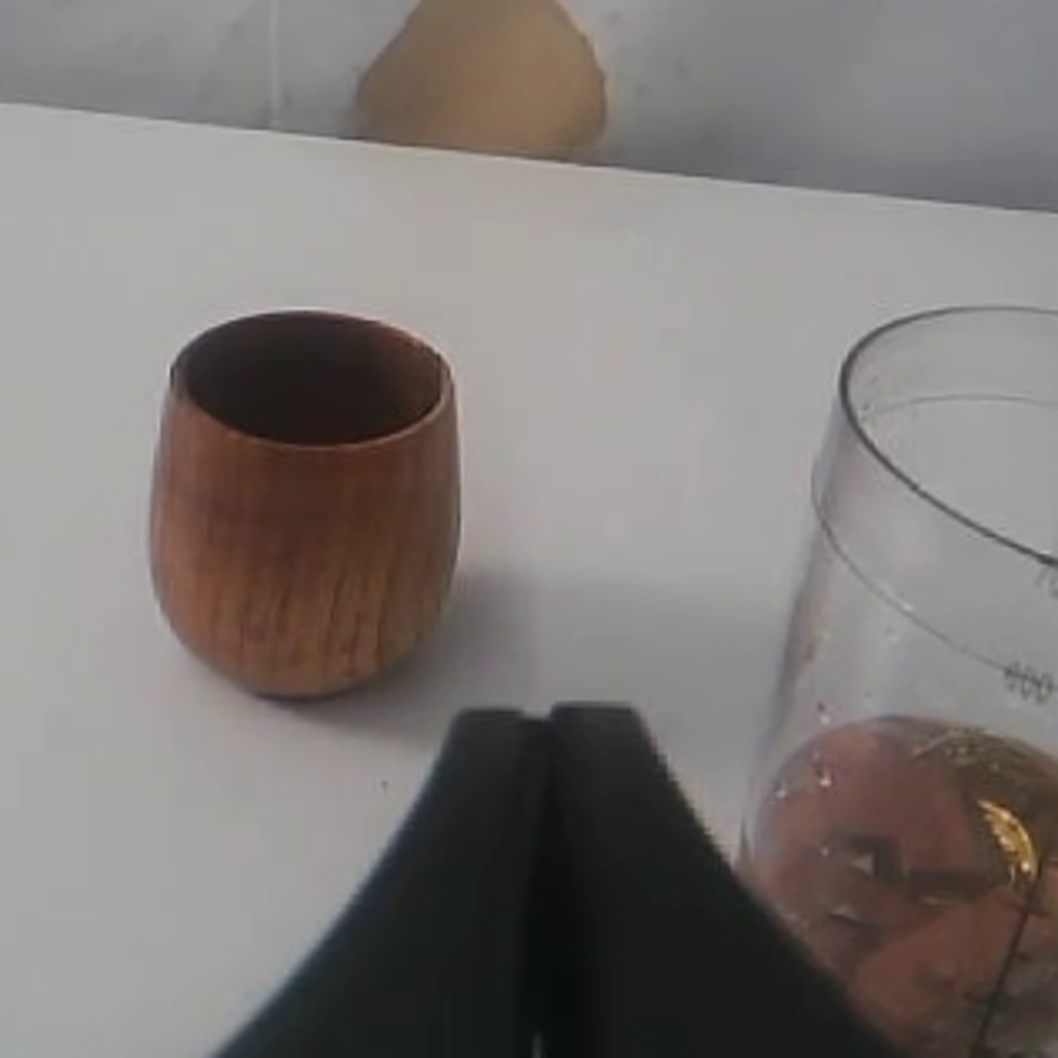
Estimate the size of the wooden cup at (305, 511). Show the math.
Physical size ~ 9.3 cm
Endpoints: (305, 315), (305, 695)
Size in pixels = 695 - 315 = 380 px
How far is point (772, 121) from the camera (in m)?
0.727
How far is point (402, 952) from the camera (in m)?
0.082
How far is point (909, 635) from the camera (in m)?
0.239
